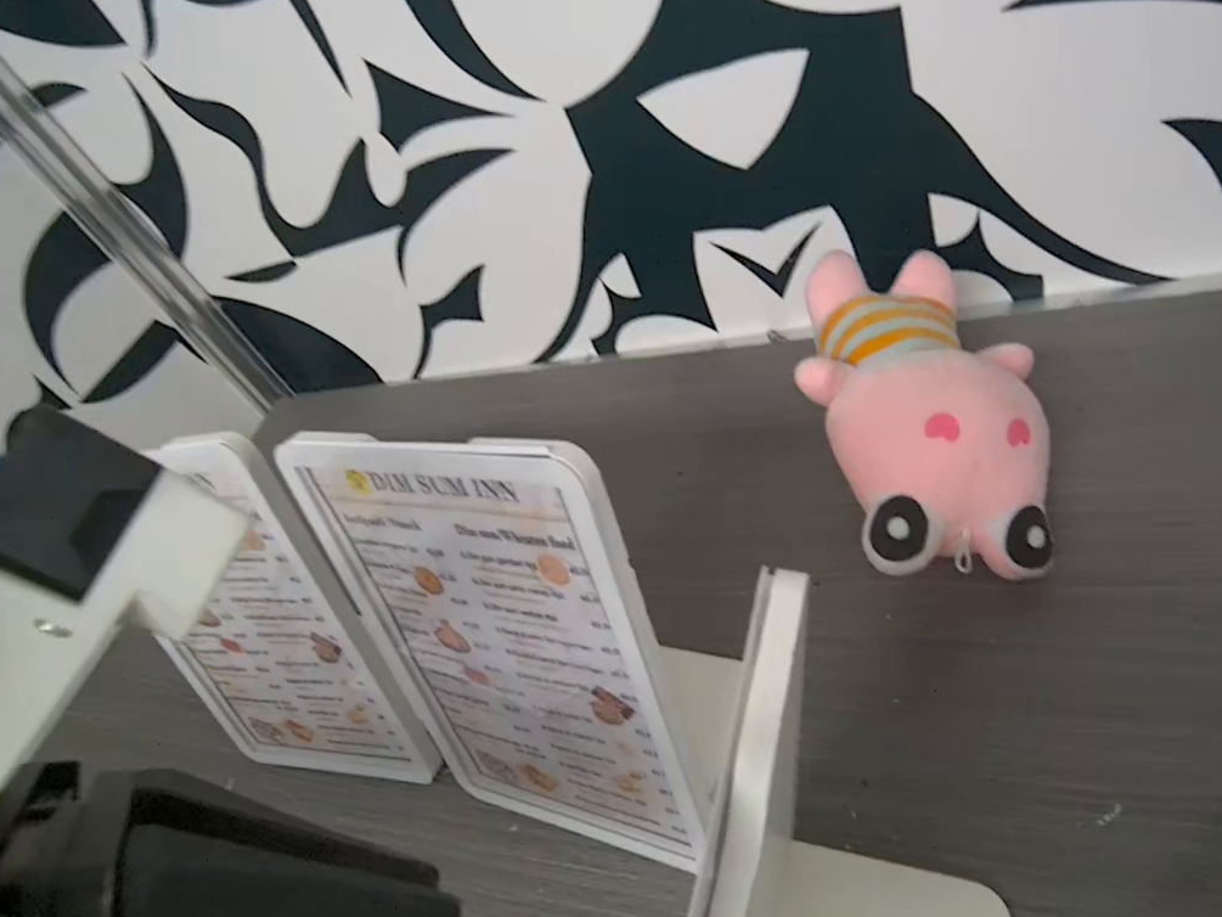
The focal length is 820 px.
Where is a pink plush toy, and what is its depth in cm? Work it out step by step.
Pixel: (939, 431)
Endpoints: (826, 419), (1042, 412)
Apparent size = √((1042 - 826)² + (419 - 412)²) = 216 px
Physical size ≈ 10.4 cm
Distance = focal length · physical size / apparent size = 820 · 10.4 / 216 = 39.5 cm
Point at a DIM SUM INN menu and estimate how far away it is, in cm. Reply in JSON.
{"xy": [477, 533], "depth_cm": 31.2}
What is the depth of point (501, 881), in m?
0.424
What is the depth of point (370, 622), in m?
0.395
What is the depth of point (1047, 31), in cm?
45.0
